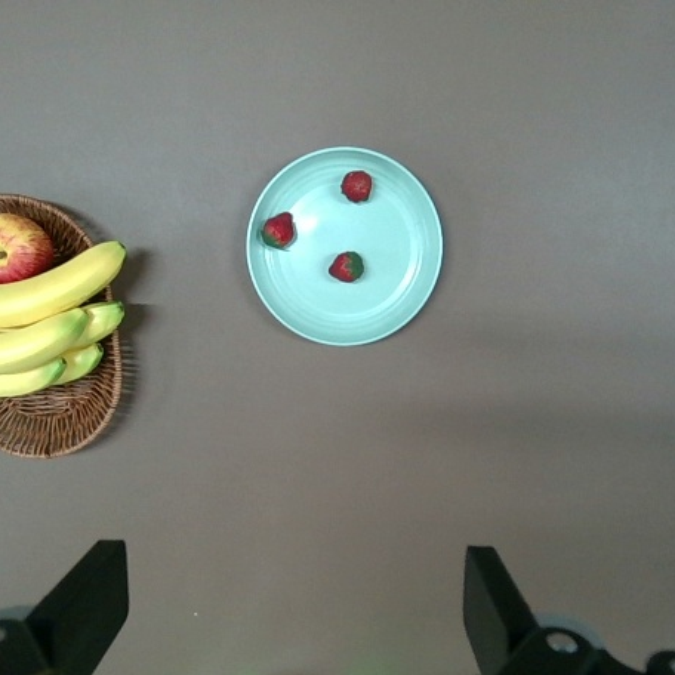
My fingers reach the strawberry seen at column 347, row 267 once I move 0.9 inches to the right, 4.7 inches up and 16.7 inches forward.
